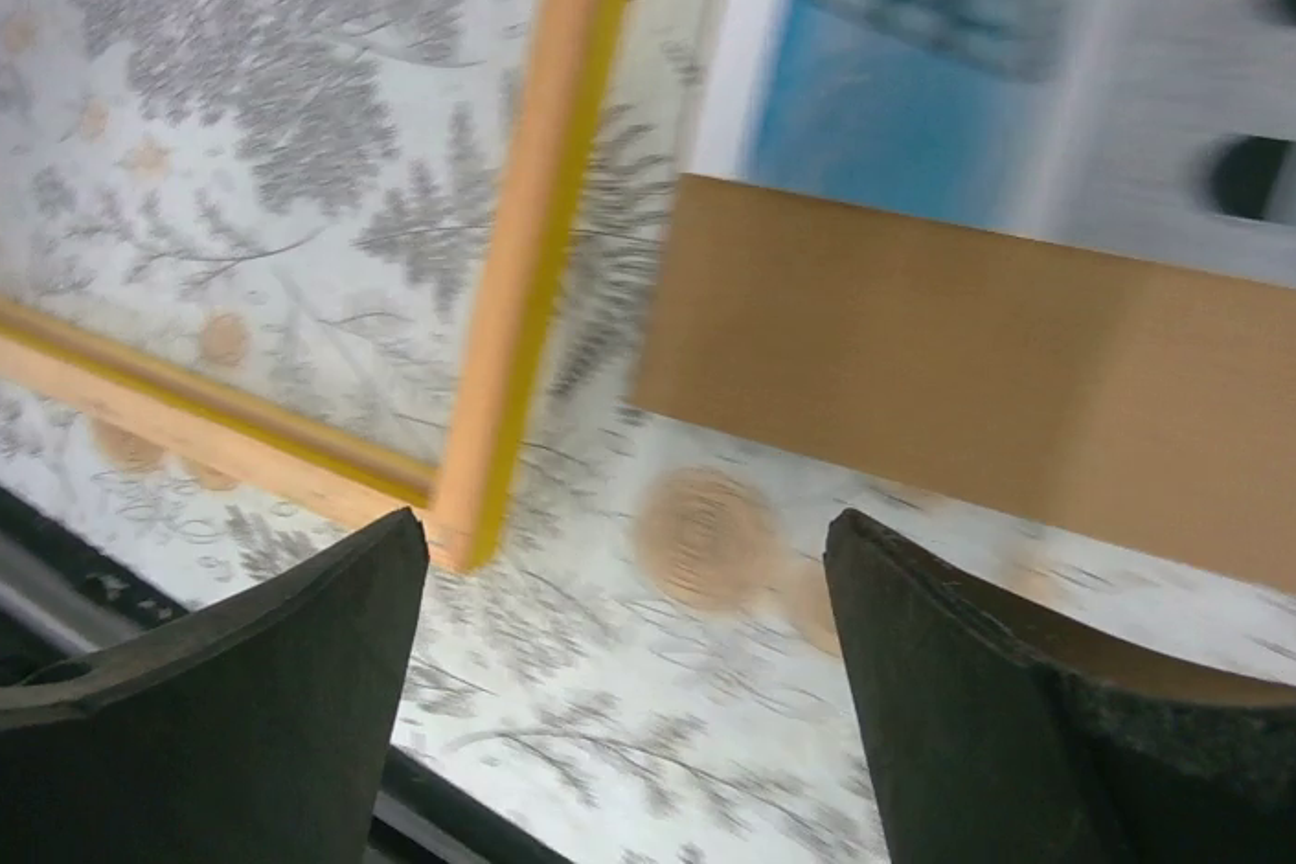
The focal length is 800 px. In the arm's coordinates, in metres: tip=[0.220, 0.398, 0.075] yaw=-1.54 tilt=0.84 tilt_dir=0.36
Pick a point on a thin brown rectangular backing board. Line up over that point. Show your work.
Thin brown rectangular backing board: at (1142, 403)
Where the gripper would land: (713, 476)
Gap right in the picture ≈ 0.098 m
Gap up in the picture ≈ 0.021 m
Picture right, in the arm's axes = (cos(yaw), sin(yaw)) = (cos(-1.54), sin(-1.54)) = (0.031, -1.000)
Picture up, in the arm's axes = (-sin(yaw), cos(yaw)) = (1.000, 0.031)
Move = gap right × picture right + gap up × picture up = 0.098 × (0.031, -1.000) + 0.021 × (1.000, 0.031) = (0.024, -0.097) m
Goal = tip + move = (0.220, 0.398) + (0.024, -0.097) = (0.244, 0.301) m
Length of the move = √(0.024² + (-0.097)²) = 0.100 m
Lined up already (within 0.02 m)? 0.100 ≥ 0.02, so no
